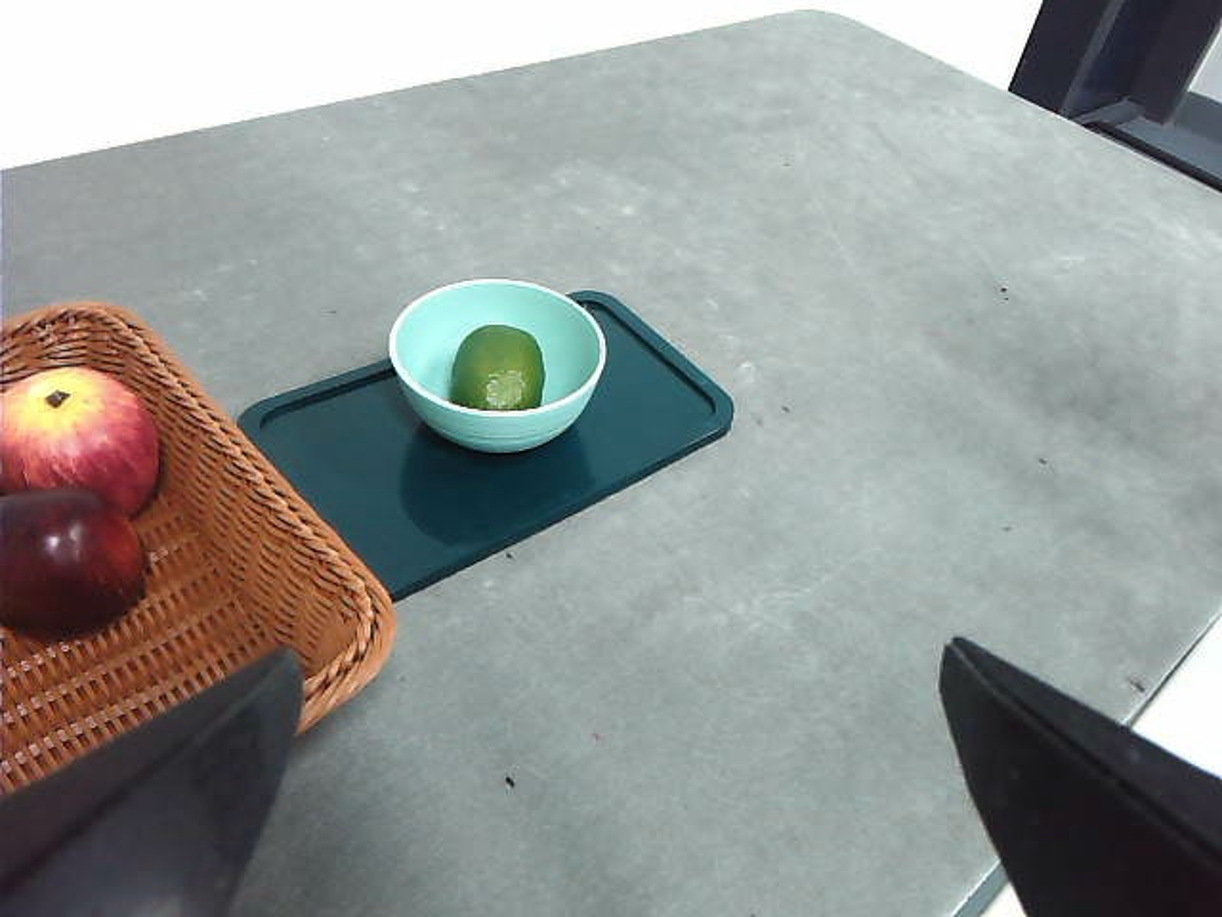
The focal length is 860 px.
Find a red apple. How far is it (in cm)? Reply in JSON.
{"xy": [69, 549], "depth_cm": 35.9}
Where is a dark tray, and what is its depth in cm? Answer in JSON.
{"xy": [422, 505], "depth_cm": 47.2}
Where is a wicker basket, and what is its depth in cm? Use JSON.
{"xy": [252, 577], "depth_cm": 40.4}
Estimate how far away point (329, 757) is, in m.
0.374
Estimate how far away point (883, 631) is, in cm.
44.8
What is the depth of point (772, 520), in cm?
49.4
